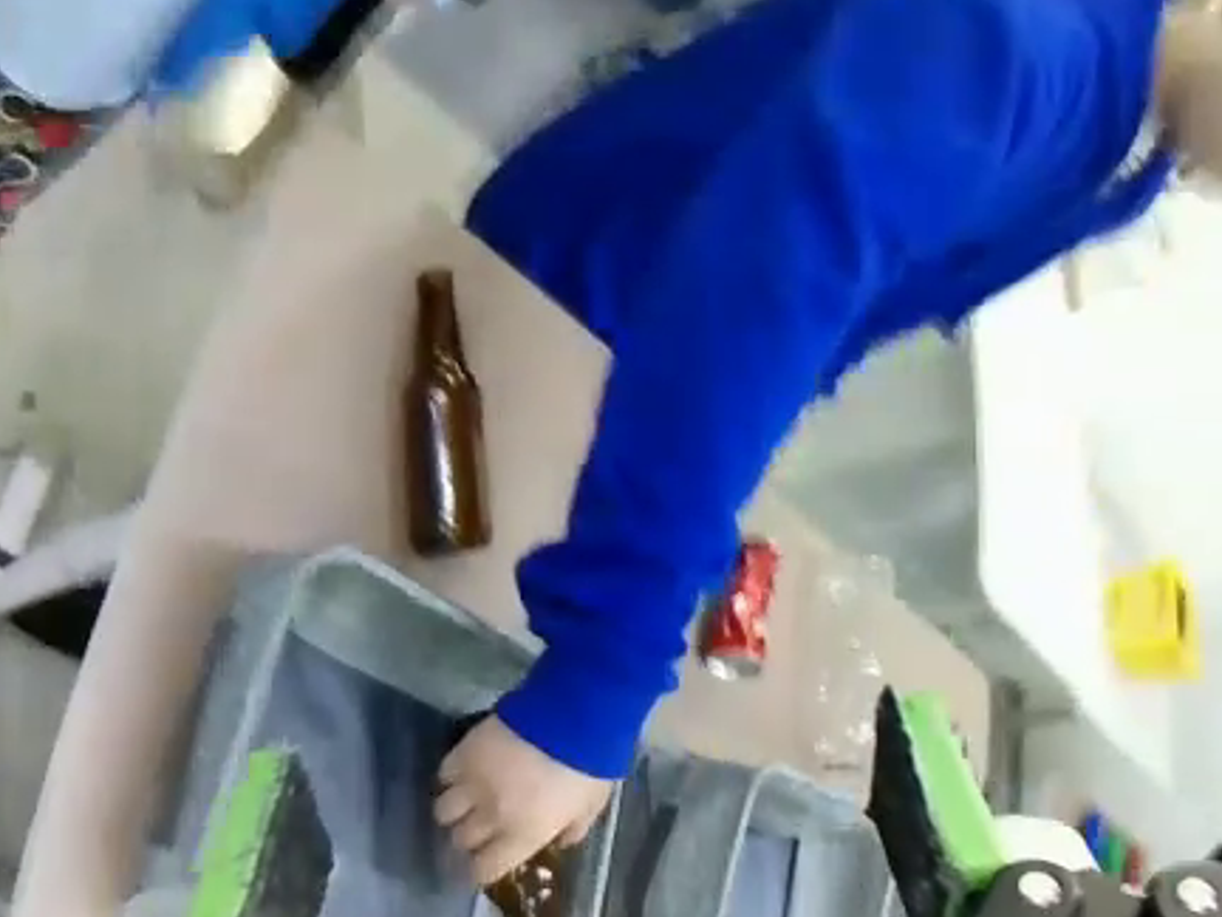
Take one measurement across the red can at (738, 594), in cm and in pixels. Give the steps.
Actual size ≈ 12.8 cm
Edge pixels: (727, 678), (747, 538)
Apparent size = √((747 - 727)² + (678 - 538)²) = 141 px
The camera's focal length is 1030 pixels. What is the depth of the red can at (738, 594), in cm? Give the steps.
Depth = focal length · actual size / apparent size = 1030 · 12.8 / 141 = 93.5 cm
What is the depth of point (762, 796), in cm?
79.6
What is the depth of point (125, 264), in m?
1.525
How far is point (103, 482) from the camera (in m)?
1.433
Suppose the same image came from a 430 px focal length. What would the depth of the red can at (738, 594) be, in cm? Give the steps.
Depth = focal length · actual size / apparent size = 430 · 12.8 / 141 = 39.0 cm
